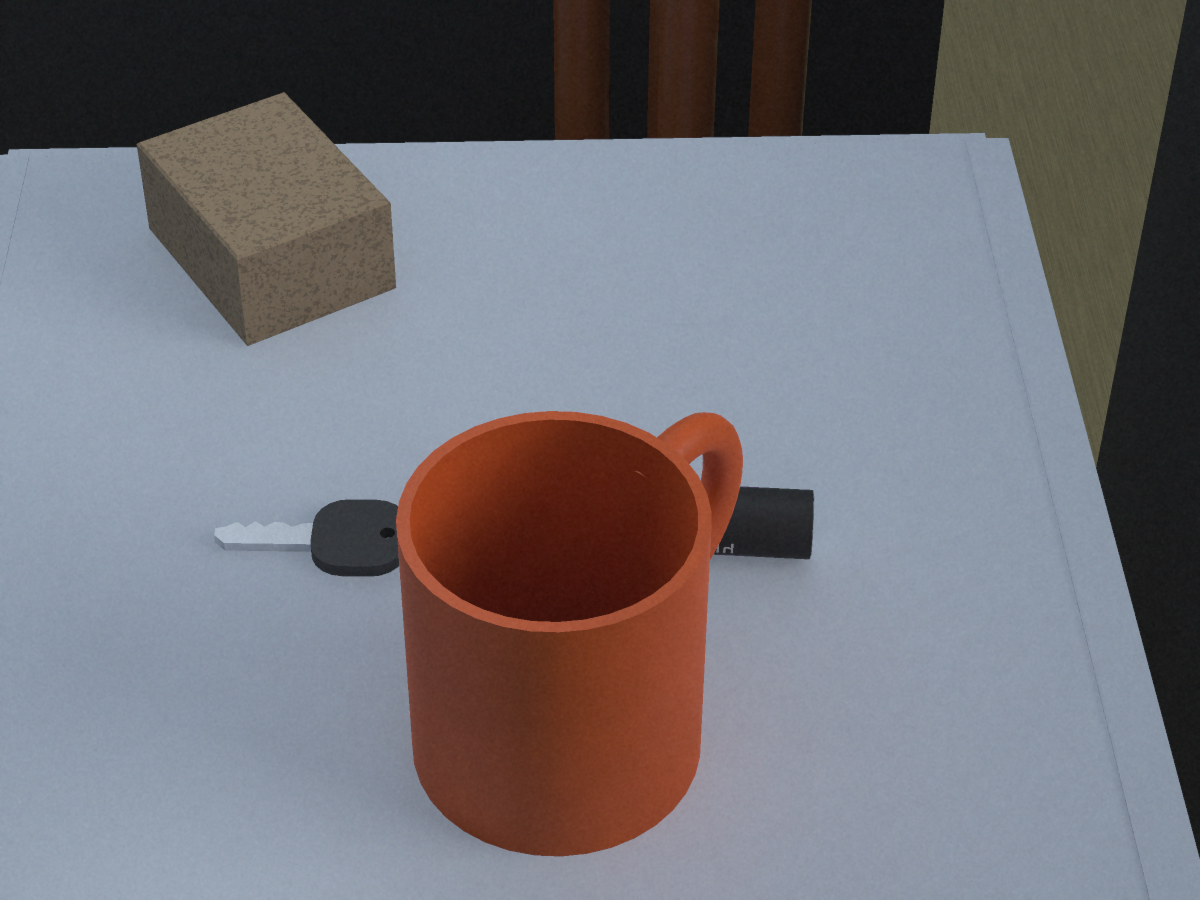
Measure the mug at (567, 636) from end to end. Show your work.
Physical size ≈ 10.3 cm
Opposite edges: (566, 855), (570, 412)
Size in pixels = √((570 - 566)² + (855 - 412)²) = 443 px
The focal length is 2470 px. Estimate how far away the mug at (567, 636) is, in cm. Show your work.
Distance from the camera = focal length × physical size / size in pixels = 2470 × 10.3 / 443 = 57.4 cm
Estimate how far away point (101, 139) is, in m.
1.398
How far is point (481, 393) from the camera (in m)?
0.699
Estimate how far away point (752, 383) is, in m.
0.703
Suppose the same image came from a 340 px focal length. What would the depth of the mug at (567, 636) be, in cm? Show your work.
Distance from the camera = focal length × physical size / size in pixels = 340 × 10.3 / 443 = 7.9 cm
